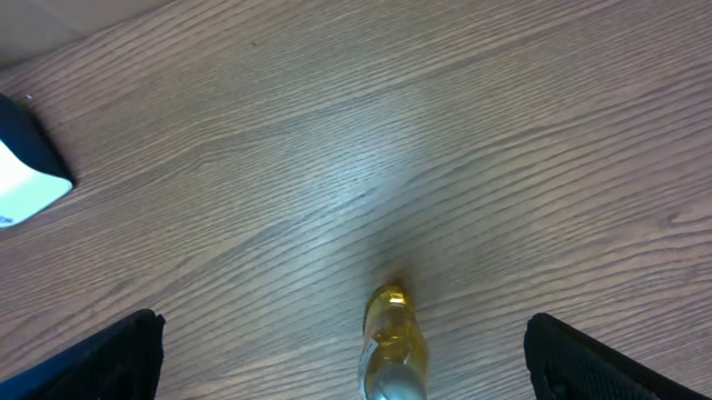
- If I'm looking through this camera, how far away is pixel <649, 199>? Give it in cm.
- 32.9 centimetres
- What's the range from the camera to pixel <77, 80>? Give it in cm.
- 37.1 centimetres
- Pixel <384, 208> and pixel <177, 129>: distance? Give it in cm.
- 22.2 centimetres
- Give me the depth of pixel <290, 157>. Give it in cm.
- 35.3 centimetres
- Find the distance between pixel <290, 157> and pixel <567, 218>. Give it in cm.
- 26.7 centimetres
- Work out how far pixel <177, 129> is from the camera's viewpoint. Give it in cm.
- 36.2 centimetres
